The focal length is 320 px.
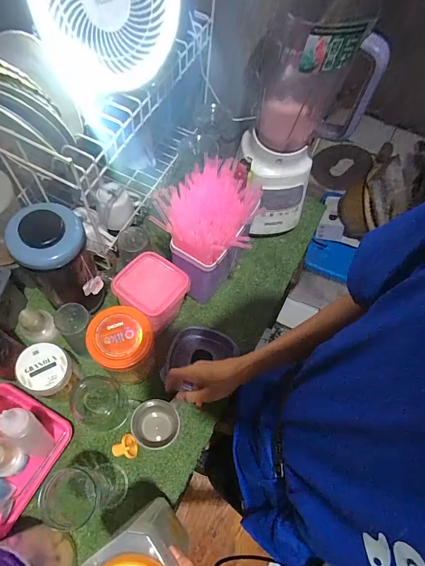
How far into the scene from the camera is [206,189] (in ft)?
1.79

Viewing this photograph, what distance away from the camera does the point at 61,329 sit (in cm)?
53.1

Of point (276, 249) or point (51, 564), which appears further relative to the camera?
point (276, 249)

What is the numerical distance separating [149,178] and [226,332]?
16.03 inches

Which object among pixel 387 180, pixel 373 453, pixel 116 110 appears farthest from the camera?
pixel 387 180

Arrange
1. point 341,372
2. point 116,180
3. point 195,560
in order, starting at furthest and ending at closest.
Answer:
point 195,560, point 116,180, point 341,372

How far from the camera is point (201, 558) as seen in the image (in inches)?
39.04

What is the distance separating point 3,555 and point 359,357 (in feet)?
1.58

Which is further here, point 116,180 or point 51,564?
point 116,180

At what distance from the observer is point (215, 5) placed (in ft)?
2.43

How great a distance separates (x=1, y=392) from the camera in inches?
21.44

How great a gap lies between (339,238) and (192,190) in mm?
1167

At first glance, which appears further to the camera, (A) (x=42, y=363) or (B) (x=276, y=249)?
(B) (x=276, y=249)

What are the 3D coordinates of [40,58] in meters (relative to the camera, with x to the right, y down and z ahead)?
(-0.239, -0.294, 0.490)

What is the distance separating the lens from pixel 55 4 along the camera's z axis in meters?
0.47

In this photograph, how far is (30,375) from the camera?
48.9cm

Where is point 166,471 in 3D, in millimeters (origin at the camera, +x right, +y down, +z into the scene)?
(-85, 354, 530)

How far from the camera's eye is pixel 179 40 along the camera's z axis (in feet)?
2.09

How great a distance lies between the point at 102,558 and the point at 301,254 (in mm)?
713

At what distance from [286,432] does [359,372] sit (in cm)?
14.7

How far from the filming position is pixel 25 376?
1.596 ft

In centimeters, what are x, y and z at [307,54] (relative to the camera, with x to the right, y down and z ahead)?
(12.5, -29.7, 52.6)

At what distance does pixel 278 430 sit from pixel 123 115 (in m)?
0.54
